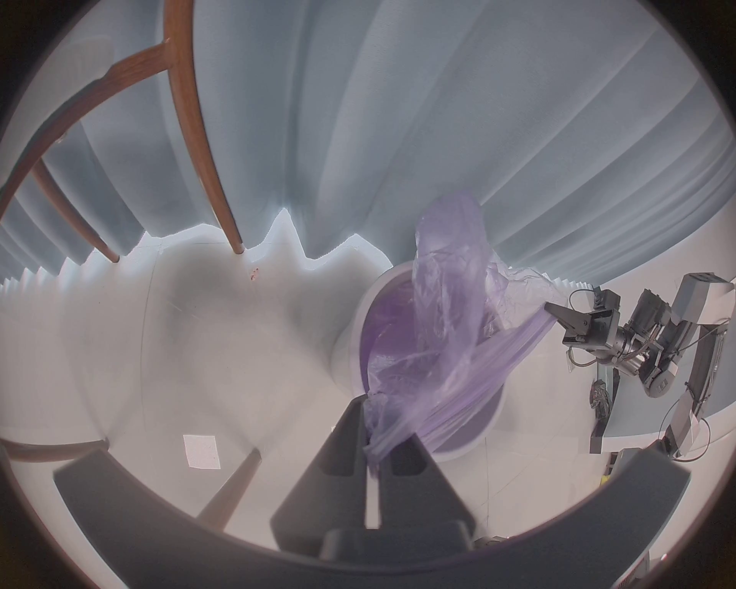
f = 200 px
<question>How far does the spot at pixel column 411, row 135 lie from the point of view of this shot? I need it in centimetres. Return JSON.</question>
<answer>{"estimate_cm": 24.6}</answer>
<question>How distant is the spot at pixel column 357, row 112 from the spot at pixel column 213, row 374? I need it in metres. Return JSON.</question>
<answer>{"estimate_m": 0.460}</answer>
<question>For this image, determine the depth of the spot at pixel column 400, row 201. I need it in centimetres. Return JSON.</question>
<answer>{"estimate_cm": 34.6}</answer>
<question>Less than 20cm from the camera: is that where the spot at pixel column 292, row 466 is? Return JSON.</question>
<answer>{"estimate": false}</answer>
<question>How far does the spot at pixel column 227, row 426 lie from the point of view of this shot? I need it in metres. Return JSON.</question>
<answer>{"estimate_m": 0.276}</answer>
